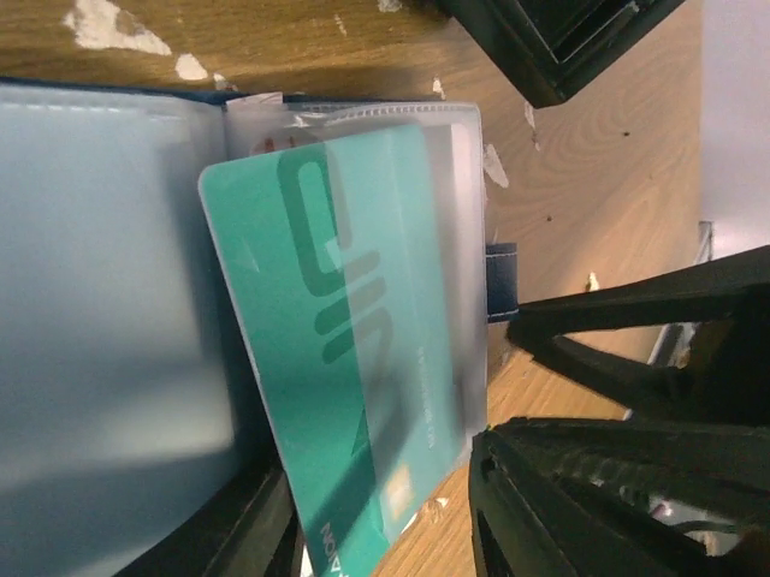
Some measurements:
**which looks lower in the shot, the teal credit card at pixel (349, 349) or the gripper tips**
The gripper tips are lower in the shot.

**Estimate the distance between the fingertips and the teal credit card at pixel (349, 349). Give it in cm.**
About 2.7 centimeters straight-line.

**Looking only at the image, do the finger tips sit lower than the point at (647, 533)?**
No.

